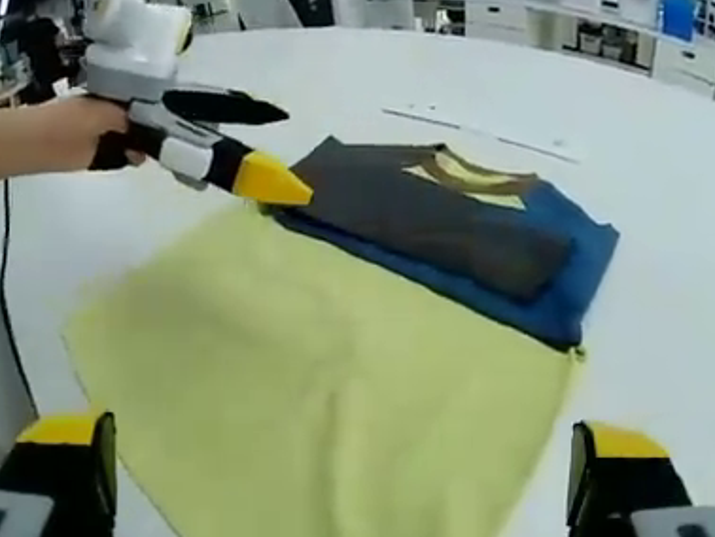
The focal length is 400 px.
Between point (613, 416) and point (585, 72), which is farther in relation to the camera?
point (585, 72)

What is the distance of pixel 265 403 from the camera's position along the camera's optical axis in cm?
23.9

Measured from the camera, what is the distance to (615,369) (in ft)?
0.740

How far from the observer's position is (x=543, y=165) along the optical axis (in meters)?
0.420

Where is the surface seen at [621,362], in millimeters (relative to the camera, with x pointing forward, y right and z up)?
(228, 183, -68)

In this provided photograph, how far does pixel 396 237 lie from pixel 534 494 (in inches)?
9.05

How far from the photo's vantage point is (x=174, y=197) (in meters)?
0.442

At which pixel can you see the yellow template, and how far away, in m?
(314, 416), 0.230 m

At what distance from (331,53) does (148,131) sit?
83.3cm

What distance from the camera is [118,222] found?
0.416m

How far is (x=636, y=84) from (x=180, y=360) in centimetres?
97.1

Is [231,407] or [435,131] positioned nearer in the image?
[231,407]

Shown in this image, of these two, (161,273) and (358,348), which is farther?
(161,273)

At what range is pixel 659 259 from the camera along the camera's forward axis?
0.291 m

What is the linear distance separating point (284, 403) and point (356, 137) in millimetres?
377

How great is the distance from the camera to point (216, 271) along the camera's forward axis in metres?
0.334

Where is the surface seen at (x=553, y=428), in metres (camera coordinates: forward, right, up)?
(0.205, 0.117, -0.097)

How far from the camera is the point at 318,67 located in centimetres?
81.3
